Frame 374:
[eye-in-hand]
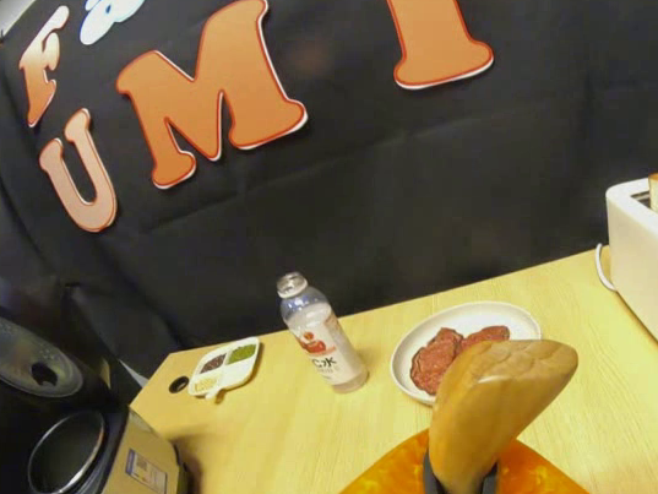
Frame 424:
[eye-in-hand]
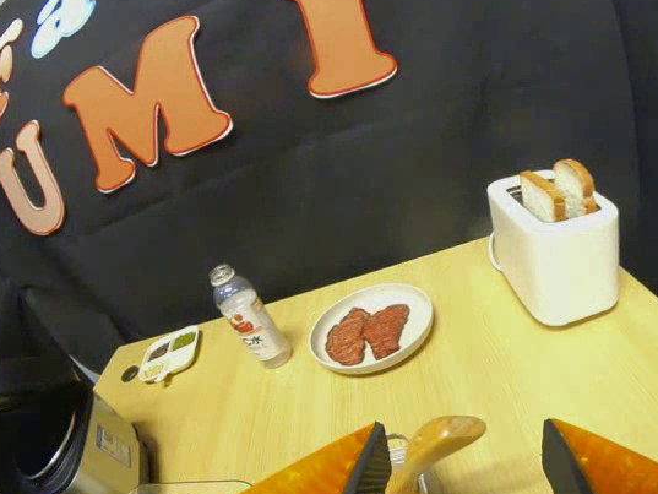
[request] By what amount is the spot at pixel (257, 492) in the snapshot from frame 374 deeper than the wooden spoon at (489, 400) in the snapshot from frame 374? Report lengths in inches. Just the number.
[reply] 12.2
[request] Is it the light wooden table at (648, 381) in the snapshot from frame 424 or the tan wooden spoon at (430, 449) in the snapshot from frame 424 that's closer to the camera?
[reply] tan wooden spoon
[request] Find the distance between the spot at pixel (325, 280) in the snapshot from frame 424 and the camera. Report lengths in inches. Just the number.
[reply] 33.5
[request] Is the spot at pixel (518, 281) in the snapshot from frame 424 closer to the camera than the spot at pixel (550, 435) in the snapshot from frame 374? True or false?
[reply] false
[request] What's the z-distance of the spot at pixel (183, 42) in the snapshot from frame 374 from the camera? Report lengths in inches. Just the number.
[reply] 24.7
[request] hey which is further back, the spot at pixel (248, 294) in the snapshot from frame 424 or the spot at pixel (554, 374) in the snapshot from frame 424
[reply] spot at pixel (248, 294) in the snapshot from frame 424
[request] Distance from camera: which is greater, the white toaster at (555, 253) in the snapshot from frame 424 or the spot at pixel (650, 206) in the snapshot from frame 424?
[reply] spot at pixel (650, 206) in the snapshot from frame 424
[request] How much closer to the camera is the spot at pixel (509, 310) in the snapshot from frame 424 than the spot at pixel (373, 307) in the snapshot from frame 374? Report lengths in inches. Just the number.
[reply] 10.7
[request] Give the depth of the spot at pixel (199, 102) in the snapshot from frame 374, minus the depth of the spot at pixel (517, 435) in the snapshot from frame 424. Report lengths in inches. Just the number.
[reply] 14.1
